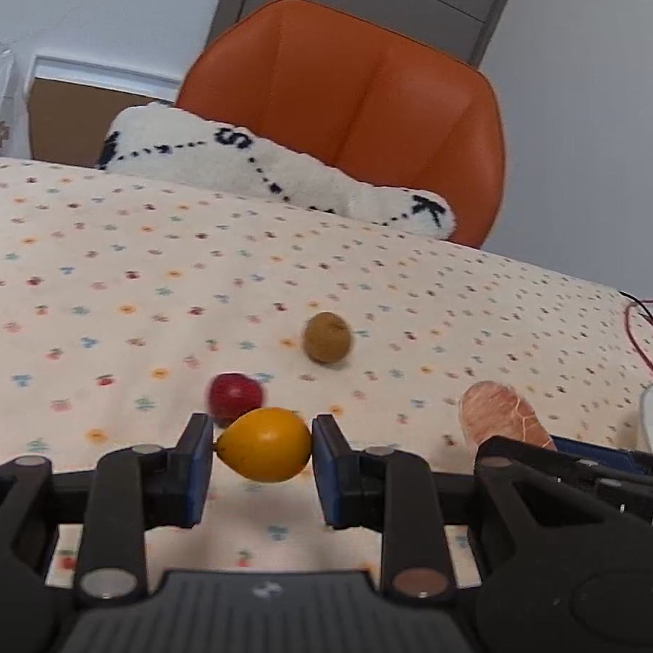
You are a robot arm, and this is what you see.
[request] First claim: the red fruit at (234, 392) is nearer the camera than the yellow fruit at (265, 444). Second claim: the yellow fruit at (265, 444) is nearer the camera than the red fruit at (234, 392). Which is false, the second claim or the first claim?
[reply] The first claim.
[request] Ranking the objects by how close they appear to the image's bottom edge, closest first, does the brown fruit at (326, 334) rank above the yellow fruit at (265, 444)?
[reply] No.
